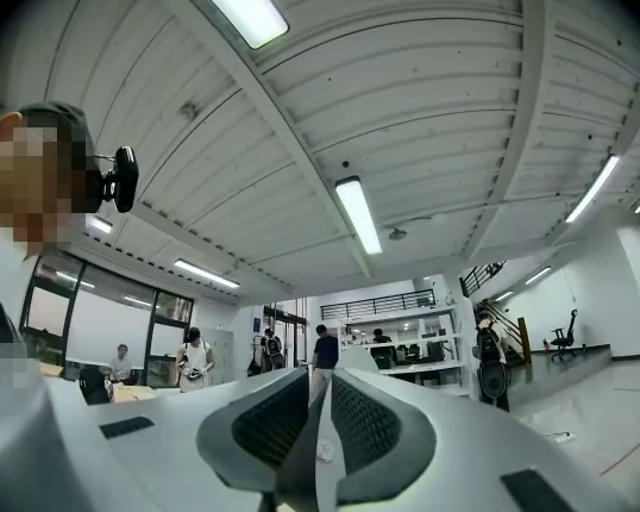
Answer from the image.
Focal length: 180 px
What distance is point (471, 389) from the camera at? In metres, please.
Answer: 1.649 m or so.
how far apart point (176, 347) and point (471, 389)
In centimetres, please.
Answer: About 606.0 cm.
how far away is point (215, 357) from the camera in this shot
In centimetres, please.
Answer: 358.6 cm.
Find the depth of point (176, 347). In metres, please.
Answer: It's roughly 3.475 m from the lens.
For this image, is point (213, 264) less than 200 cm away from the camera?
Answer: no
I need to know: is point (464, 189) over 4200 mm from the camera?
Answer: no
